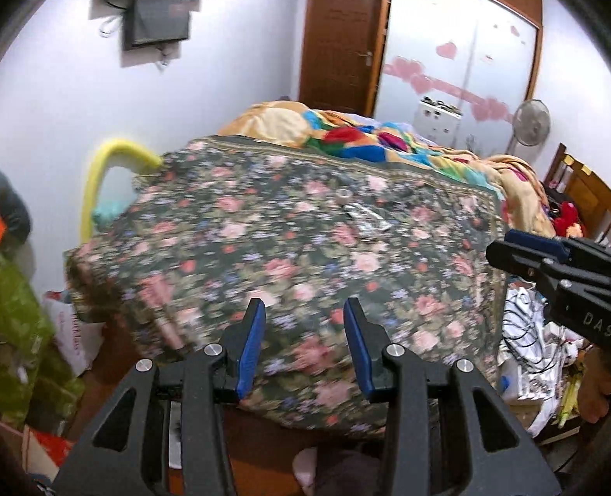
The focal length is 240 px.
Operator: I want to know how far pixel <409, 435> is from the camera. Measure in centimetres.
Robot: In camera coordinates, pixel <409, 435> has a depth of 4 centimetres.
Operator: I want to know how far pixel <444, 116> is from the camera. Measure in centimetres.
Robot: In camera coordinates, pixel <444, 116> has a depth of 137 centimetres.
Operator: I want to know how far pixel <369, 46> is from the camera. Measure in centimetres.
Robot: In camera coordinates, pixel <369, 46> has a depth of 182 centimetres.
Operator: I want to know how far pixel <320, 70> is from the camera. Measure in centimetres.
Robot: In camera coordinates, pixel <320, 70> has a depth of 219 centimetres.
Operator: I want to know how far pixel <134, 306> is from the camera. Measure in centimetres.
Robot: In camera coordinates, pixel <134, 306> has a depth of 31 centimetres.
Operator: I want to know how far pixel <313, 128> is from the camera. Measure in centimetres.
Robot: In camera coordinates, pixel <313, 128> has a depth of 79 centimetres.
